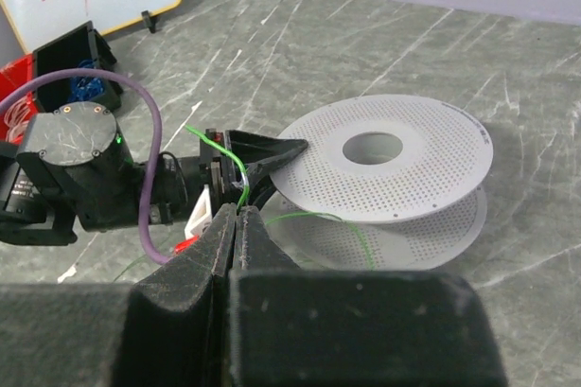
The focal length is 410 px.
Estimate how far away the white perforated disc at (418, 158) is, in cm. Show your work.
True size ≈ 16.4 cm
Opposite edges: (295, 158), (491, 158)
Apparent size = 491 - 295 = 196 px
Depth = focal length · true size / apparent size = 410 · 16.4 / 196 = 34.3 cm
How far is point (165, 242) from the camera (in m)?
0.514
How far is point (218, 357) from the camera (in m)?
0.061
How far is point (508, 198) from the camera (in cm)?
41.5
